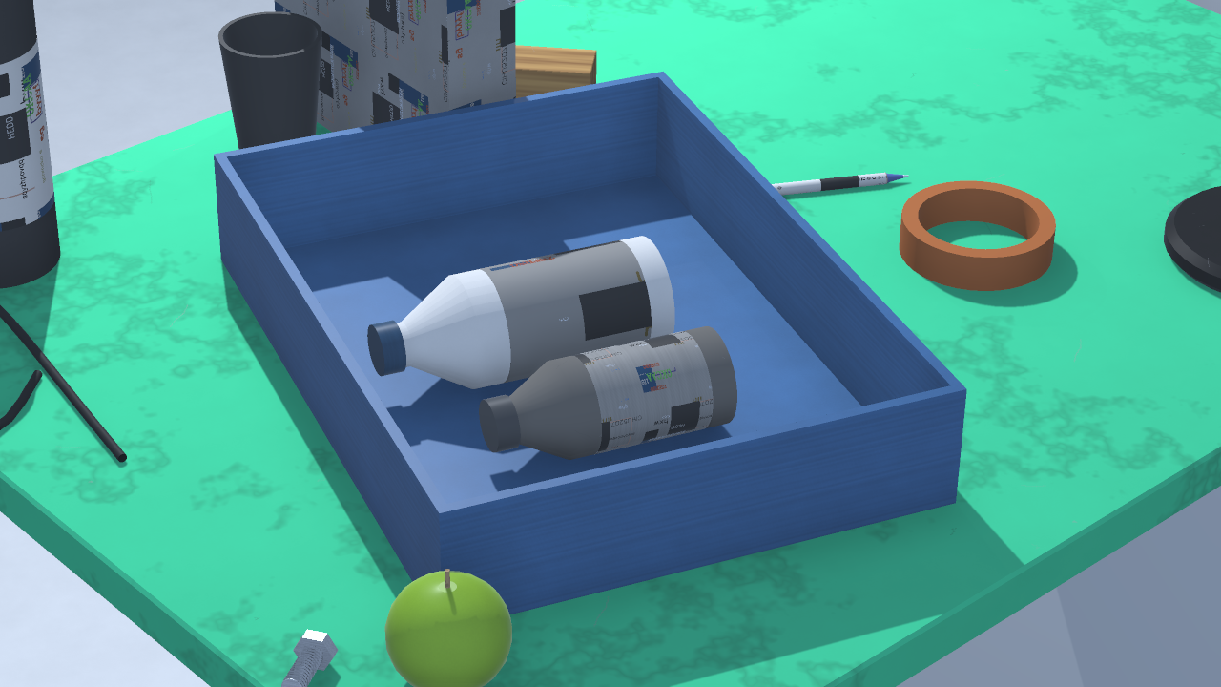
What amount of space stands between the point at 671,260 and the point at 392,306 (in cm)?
18.0

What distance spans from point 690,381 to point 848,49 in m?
0.525

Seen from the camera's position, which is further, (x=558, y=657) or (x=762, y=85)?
(x=762, y=85)

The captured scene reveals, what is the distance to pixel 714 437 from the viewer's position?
1.577 metres

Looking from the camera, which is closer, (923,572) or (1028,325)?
(923,572)

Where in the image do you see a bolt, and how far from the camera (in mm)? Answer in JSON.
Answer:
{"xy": [310, 657], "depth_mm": 1389}

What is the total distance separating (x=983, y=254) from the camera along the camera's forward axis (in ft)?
5.610

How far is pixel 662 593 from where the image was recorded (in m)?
1.460

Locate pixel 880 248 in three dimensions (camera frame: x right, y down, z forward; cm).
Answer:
(17.1, -6.0, 176.1)

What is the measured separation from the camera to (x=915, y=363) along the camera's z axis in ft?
5.015

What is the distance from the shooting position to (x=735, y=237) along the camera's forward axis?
68.00 inches

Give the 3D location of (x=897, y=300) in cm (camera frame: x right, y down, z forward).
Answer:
(17.6, -2.7, 170.9)

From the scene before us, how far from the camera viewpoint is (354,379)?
1.492 metres

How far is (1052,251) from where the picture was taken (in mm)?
1747

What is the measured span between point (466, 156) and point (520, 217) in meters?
0.053

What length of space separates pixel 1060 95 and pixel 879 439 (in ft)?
1.758

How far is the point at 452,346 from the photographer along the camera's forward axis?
5.172ft

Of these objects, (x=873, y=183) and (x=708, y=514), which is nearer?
(x=708, y=514)
